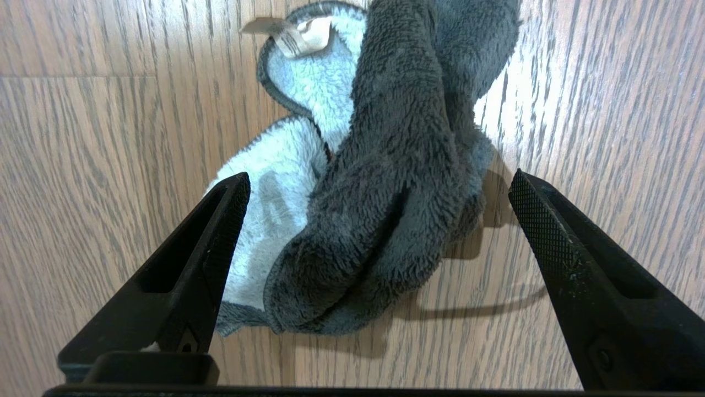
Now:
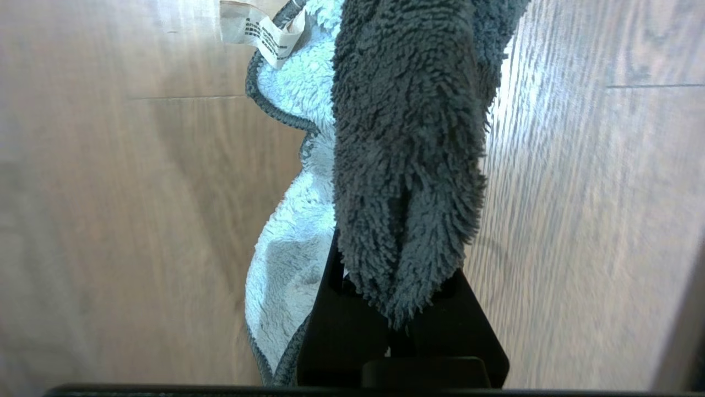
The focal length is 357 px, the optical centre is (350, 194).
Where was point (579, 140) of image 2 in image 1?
[677, 162]
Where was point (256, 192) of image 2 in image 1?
[151, 230]
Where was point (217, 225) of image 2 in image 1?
[99, 276]
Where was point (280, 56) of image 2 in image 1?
moved
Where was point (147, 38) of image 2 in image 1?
out of view
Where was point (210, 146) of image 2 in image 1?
[76, 157]
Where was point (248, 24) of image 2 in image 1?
moved
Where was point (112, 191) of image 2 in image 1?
out of view
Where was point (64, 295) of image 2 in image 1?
out of view
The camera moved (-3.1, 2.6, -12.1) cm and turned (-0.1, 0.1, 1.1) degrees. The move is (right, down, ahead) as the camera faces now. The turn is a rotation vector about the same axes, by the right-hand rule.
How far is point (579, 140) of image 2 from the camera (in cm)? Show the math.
Same point in image 1: (677, 162)
Lens distortion: too large to triangulate
Depth ≈ 29.0 cm
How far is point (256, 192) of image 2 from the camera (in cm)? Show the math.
Same point in image 1: (151, 230)
Lens distortion: small
With the camera's turn undone = (151, 230) rotated by (0.1, -0.1, -1.1) degrees = (151, 233)
Parallax in x = 151 − 256 = -105 px
Pixels from centre = 151 − 350 = -199 px
Depth = (focal length × move right − pixels from centre × move ahead) / parallax = (357 × (-3.1) − (-199) × (-12.1)) / (-105) = (-1106.7 − 2407.9) / (-105) = -3514.6 / (-105) = 33.5 cm
